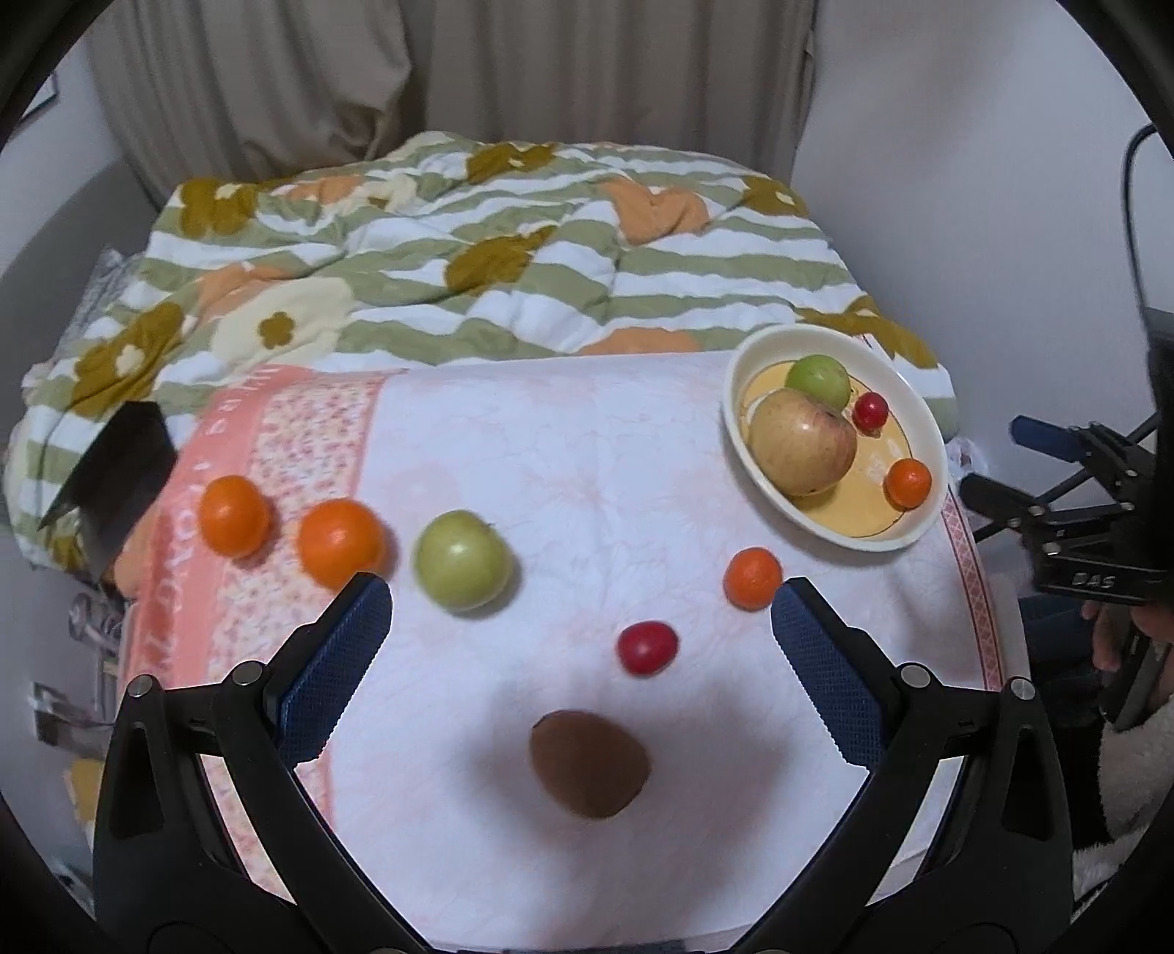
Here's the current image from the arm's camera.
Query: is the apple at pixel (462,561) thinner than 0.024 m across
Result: no
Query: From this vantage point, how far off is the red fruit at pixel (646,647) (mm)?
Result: The camera is 218 mm from the red fruit at pixel (646,647).
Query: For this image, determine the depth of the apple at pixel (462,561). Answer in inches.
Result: Roughly 8.5 in from the viewpoint.
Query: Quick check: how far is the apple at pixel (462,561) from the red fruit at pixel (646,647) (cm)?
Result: About 10.4 cm.
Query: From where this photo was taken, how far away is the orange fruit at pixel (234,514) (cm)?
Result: I'd say 22.6 cm.
